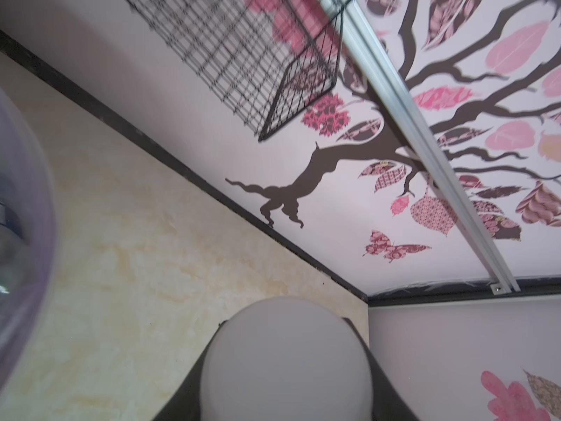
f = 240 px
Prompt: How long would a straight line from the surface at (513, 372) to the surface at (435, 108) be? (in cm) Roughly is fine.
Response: 68cm.

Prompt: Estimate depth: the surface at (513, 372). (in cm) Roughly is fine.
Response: 60cm.

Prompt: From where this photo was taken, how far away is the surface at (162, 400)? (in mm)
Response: 381mm.

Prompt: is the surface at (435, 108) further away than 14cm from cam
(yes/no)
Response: Yes.

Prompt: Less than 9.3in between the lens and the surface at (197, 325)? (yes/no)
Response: No.

